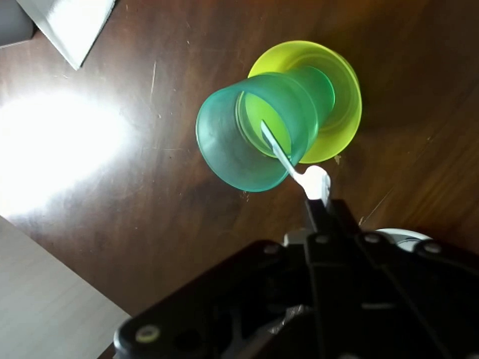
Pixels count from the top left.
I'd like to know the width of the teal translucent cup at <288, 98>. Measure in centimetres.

Just about 8.4cm.

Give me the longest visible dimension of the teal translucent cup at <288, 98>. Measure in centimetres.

About 13.3cm, I think.

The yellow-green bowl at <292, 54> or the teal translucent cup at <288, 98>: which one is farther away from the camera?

I'd go with the yellow-green bowl.

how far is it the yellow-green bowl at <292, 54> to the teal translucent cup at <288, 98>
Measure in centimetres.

Around 9.6cm.

